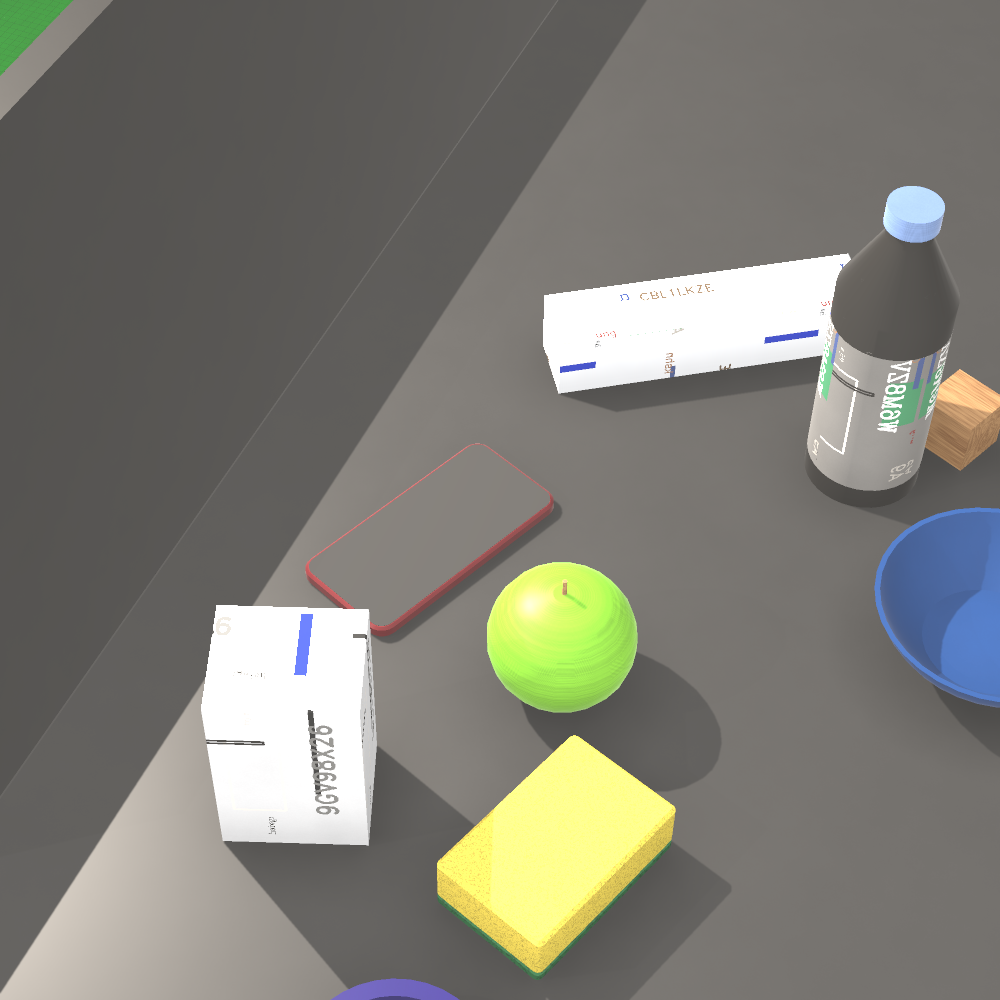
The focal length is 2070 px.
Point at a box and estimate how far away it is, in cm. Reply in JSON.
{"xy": [689, 323], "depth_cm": 124.3}
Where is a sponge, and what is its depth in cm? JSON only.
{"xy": [555, 856], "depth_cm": 100.6}
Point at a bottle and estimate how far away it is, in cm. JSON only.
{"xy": [883, 358], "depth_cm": 111.4}
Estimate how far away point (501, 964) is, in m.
1.006
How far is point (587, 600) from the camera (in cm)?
106.4
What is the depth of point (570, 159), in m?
1.410
